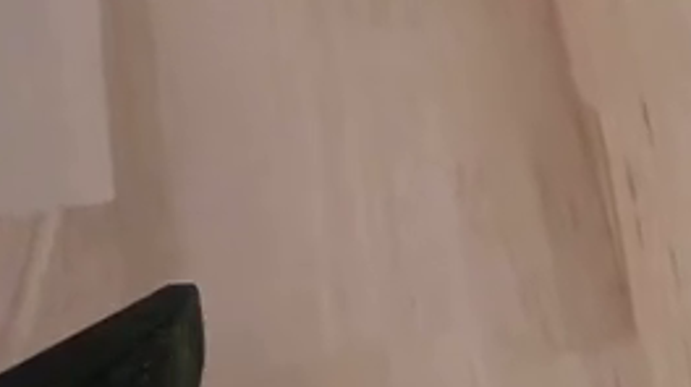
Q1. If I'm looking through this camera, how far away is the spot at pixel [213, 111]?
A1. The spot at pixel [213, 111] sits 24.3 centimetres from the camera.

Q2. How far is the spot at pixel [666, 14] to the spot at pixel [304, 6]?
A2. The distance separating the spot at pixel [666, 14] and the spot at pixel [304, 6] is roughly 11.8 centimetres.

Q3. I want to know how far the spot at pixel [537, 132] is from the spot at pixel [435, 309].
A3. The segment joining the spot at pixel [537, 132] and the spot at pixel [435, 309] has a length of 6.3 centimetres.

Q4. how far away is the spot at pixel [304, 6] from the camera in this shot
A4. The depth at the spot at pixel [304, 6] is 25.5 centimetres.

